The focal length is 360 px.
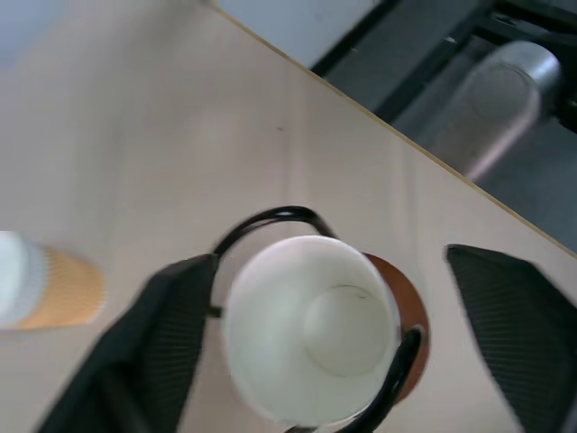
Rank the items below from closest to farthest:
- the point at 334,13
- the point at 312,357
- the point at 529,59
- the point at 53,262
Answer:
the point at 312,357, the point at 53,262, the point at 529,59, the point at 334,13

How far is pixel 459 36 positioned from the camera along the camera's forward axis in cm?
95.6

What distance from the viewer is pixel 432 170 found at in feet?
0.85

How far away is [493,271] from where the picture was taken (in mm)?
81

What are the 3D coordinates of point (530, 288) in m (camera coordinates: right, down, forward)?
(0.048, 0.014, 0.070)

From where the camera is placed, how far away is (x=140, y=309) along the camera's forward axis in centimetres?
6.8

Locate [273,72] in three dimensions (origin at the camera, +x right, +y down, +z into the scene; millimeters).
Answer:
(-14, -133, 324)

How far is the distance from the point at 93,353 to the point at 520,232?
0.25 metres

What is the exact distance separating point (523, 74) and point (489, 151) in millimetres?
84

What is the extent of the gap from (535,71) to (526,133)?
6.2 centimetres

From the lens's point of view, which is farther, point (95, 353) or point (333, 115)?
point (333, 115)

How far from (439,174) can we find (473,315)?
7.27 inches

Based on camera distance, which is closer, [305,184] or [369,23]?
[305,184]

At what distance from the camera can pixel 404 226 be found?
252mm

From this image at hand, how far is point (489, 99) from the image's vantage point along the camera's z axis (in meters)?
0.38

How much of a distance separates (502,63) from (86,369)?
43.4cm

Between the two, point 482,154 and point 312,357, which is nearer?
point 312,357

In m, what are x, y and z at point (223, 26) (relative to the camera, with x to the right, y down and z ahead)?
(-0.067, -0.195, 0.359)

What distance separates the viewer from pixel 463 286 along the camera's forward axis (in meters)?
0.10

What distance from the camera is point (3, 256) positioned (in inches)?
9.75

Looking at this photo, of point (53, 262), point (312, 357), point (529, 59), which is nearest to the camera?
point (312, 357)

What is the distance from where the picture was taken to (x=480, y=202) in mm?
243

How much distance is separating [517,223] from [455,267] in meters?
0.17
